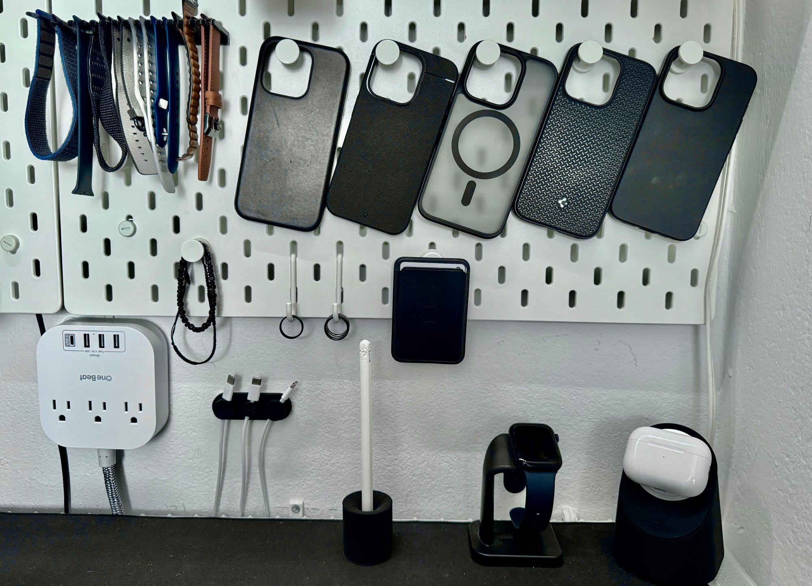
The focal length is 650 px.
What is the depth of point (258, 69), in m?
0.540
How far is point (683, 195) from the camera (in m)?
0.543
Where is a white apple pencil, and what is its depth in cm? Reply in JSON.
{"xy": [366, 426], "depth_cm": 51.7}
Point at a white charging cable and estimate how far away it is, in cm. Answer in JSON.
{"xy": [222, 444], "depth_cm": 58.7}
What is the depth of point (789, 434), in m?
0.462
